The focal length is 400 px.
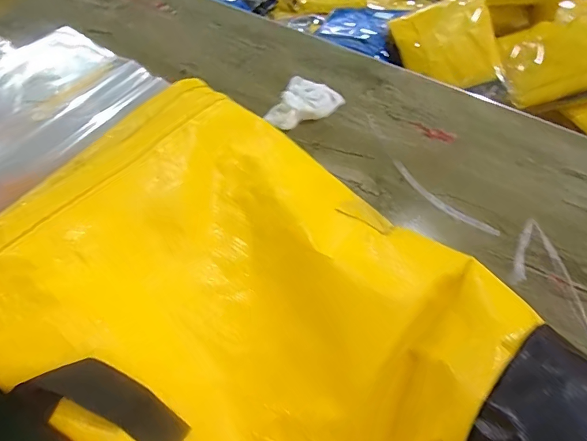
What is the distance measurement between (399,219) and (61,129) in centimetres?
48.0

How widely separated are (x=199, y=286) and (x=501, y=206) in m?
0.402

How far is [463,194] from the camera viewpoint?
533mm

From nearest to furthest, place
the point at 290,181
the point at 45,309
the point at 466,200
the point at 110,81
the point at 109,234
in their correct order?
1. the point at 45,309
2. the point at 109,234
3. the point at 290,181
4. the point at 466,200
5. the point at 110,81

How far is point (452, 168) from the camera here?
55.1cm

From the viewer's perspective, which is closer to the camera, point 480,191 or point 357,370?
point 357,370

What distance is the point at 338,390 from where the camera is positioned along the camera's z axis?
34.6 centimetres

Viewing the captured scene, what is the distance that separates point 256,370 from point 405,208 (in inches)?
11.23

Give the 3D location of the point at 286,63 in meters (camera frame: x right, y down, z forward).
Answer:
(-0.012, -0.262, 0.667)

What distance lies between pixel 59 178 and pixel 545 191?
578mm

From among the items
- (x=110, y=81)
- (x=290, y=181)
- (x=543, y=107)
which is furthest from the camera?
(x=543, y=107)

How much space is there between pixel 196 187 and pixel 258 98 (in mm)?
309

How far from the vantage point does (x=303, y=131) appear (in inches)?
22.61

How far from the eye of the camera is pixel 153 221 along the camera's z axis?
0.354m

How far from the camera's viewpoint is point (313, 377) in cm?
35.1

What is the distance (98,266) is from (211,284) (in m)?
0.096

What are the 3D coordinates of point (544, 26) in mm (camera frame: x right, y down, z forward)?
(573, -442, 907)

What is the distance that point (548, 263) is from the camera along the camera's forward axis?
482 millimetres

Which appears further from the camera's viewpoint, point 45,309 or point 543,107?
point 543,107

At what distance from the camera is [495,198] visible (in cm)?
53.1

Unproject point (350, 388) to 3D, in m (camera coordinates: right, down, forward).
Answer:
(0.050, 0.147, 0.347)

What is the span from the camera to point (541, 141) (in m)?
0.591

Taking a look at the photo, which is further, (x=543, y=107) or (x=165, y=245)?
(x=543, y=107)
